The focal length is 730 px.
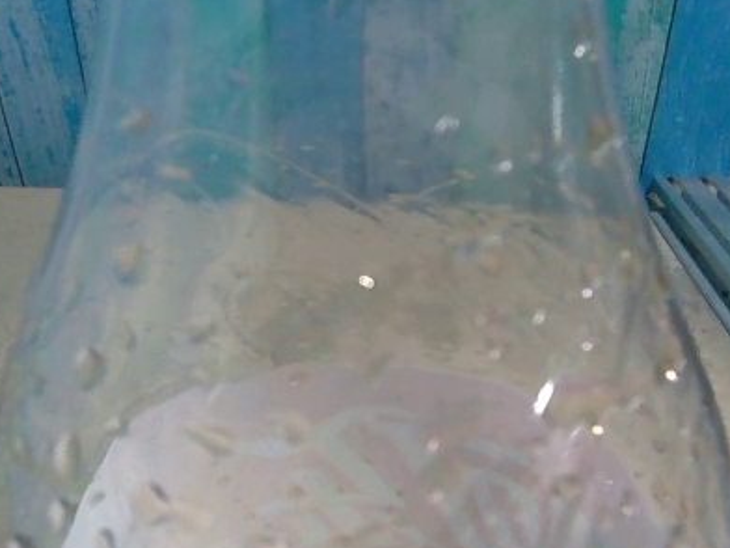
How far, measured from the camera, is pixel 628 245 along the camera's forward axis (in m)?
0.515

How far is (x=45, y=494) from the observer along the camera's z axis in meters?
0.293

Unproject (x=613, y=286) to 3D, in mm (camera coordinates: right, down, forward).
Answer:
(159, 8, 466)

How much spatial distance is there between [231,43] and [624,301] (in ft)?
1.059

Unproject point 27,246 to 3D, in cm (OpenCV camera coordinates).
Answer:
(-24.0, -1.9, 51.4)

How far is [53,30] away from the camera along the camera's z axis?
61.5 cm

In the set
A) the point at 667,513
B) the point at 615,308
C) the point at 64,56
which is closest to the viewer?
the point at 667,513

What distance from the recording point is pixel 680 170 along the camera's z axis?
0.641 meters

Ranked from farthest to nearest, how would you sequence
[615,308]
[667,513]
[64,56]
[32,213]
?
[64,56]
[32,213]
[615,308]
[667,513]

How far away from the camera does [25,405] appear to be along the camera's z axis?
1.139ft

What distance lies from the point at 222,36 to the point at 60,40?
0.596 feet

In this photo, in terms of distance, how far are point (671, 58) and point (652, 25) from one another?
0.033 metres

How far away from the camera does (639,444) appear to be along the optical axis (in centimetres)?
33.6

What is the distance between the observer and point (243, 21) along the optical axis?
531 millimetres

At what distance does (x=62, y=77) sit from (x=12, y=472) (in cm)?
42.9

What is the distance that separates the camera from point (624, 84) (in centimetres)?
60.7

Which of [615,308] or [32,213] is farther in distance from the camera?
[32,213]

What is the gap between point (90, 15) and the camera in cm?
60.7

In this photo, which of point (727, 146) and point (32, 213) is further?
point (727, 146)

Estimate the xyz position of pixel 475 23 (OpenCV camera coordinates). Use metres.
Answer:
(0.085, -0.191, 0.564)

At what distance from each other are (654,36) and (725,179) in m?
0.145
